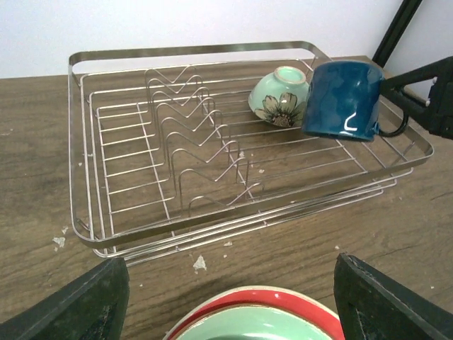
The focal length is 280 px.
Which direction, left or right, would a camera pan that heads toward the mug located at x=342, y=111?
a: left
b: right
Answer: b: right
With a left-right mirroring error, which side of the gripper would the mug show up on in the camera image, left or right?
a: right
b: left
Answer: b: left
